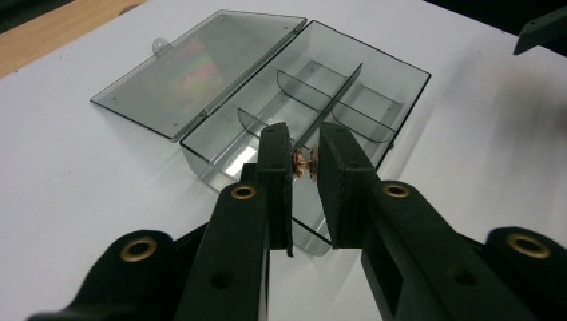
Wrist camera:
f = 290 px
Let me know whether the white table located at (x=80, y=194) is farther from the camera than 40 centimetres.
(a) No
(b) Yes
a
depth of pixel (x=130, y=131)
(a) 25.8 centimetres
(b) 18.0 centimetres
a
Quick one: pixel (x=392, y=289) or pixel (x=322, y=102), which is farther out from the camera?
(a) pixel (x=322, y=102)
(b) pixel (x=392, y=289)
a
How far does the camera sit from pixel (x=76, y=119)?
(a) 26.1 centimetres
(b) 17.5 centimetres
a
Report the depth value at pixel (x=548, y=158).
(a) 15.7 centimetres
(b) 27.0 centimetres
b
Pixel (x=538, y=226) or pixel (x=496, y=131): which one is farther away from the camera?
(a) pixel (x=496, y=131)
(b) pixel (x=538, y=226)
a
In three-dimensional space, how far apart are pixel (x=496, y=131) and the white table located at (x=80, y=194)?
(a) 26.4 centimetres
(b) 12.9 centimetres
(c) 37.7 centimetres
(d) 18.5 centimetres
c
